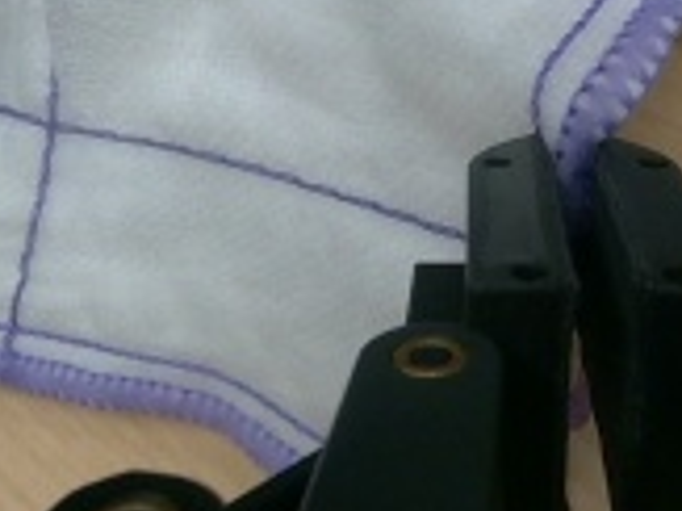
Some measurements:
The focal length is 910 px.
The range from the camera to the surface at (566, 31) is 12.6 cm.
Along the depth axis, the surface at (60, 345) lies beyond the surface at (646, 274) by 8.4 cm.
The surface at (361, 73) and the surface at (529, 387) are 8.0 cm apart.
The surface at (194, 471) has a depth from the camera of 14.5 cm.
Straight-line distance, the surface at (566, 31) to the surface at (579, 211): 3.4 cm.
The direct distance between the surface at (646, 274) and the surface at (194, 471) works out to 9.0 cm.
The depth of the surface at (529, 387) is 7.6 cm.
Seen from the camera, of the surface at (579, 211) and the surface at (361, 73) the further one is the surface at (361, 73).
